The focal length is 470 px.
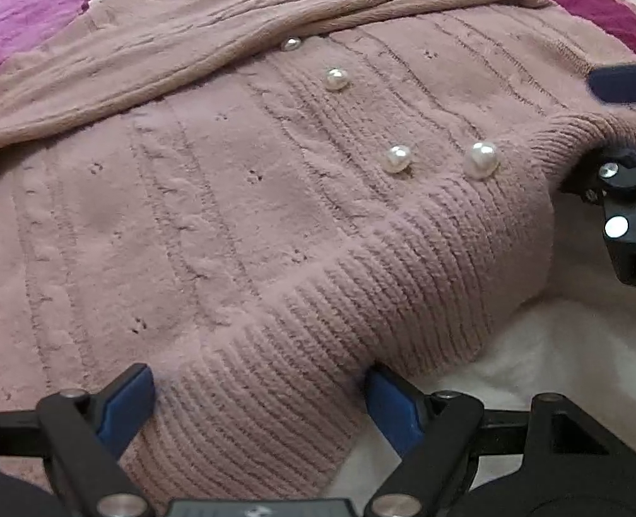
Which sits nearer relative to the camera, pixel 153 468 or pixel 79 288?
pixel 153 468

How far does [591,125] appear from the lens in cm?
13.1

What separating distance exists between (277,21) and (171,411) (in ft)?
0.80

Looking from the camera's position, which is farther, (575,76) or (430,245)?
(575,76)

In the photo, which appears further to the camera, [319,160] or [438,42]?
[438,42]

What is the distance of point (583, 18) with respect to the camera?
29.9cm

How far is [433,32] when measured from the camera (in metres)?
0.27

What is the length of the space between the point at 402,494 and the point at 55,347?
0.484 ft

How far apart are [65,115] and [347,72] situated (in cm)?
16.6

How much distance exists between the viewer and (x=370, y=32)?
27.3 cm

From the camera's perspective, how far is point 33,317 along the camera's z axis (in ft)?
0.55

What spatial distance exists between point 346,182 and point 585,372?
12.3 centimetres

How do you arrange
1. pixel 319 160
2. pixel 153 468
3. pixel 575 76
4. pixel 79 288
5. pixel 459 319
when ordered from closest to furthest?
pixel 153 468 → pixel 459 319 → pixel 79 288 → pixel 319 160 → pixel 575 76

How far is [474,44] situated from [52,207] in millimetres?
260

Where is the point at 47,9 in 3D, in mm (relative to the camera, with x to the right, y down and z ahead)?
(-317, -304, 439)

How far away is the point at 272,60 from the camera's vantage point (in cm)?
26.5

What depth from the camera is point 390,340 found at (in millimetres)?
134

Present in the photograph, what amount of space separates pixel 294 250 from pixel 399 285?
0.06 meters

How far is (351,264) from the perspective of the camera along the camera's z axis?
13.6 cm

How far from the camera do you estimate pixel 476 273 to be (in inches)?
5.51

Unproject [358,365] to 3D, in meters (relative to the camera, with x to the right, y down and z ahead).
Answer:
(0.012, 0.031, 0.132)

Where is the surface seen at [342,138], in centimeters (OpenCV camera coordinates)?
(1.2, -5.5, 21.2)

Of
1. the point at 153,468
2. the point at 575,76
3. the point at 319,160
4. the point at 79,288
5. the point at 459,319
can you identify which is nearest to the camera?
the point at 153,468
